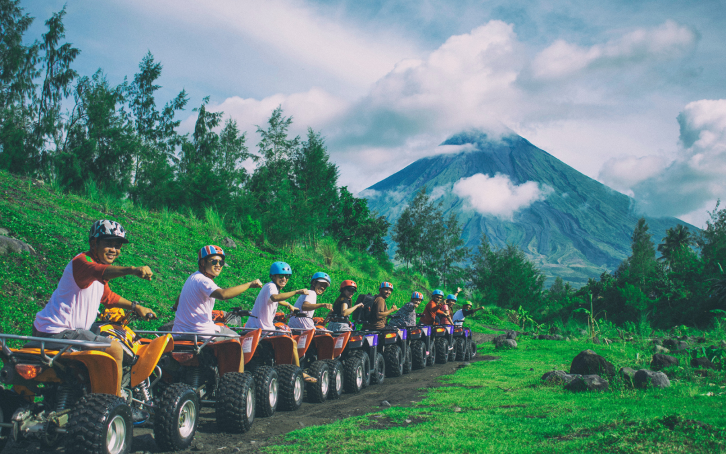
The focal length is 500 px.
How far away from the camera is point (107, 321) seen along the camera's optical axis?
510cm

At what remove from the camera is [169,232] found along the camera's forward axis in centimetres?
1900

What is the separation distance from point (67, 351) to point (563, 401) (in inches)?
239

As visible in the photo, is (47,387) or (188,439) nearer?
(47,387)

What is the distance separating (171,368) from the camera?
5.66m

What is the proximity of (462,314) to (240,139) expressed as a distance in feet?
92.5

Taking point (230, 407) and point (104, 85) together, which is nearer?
point (230, 407)

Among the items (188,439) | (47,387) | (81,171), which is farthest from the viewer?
(81,171)

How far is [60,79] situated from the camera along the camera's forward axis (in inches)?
1231

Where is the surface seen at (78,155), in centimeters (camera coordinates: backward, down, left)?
(-2522, -357, 1427)

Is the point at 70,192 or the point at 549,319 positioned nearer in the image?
the point at 70,192

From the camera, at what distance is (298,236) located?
25.6 meters

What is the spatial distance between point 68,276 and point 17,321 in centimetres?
575

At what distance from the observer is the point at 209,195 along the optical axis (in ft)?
83.4

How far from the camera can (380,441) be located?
5.00m

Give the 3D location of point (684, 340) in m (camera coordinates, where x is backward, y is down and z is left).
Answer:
(-15.78, 3.56, -10.09)

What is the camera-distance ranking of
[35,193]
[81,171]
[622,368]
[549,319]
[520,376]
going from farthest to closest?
[549,319] → [81,171] → [35,193] → [520,376] → [622,368]

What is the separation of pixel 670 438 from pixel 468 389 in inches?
178

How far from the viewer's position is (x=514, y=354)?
51.8 ft

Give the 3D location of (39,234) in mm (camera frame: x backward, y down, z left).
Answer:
(-12078, 178, 7771)

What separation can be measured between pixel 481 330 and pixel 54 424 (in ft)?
98.0

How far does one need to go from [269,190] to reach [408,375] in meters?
22.6

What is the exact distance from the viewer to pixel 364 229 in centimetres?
4738
